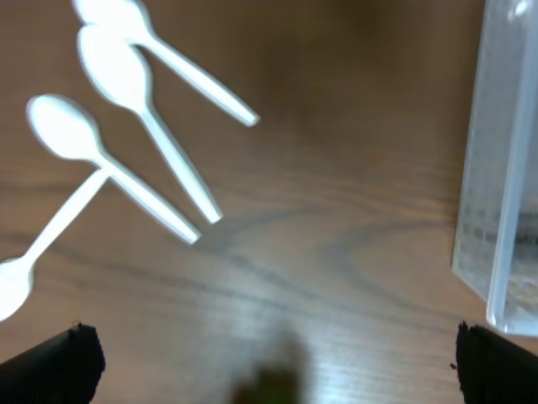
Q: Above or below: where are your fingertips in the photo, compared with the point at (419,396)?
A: above
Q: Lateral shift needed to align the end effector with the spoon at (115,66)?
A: left: 4.7 inches
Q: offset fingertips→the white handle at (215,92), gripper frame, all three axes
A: left: 1.7 inches, then up: 1.1 inches, then forward: 8.9 inches
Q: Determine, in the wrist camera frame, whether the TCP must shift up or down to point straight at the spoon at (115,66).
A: up
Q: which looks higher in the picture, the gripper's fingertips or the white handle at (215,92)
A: the white handle at (215,92)
